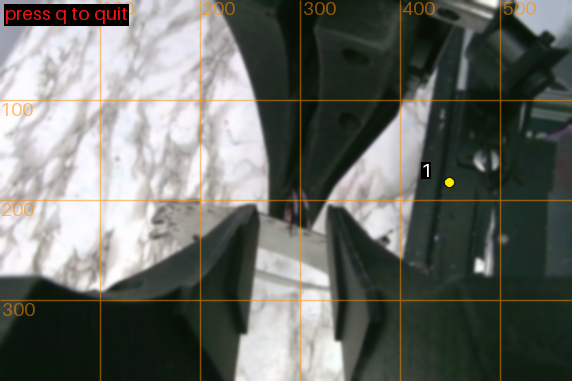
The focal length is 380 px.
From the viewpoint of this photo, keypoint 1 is 467 millimetres away.
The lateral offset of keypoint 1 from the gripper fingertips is 183 millimetres to the right.
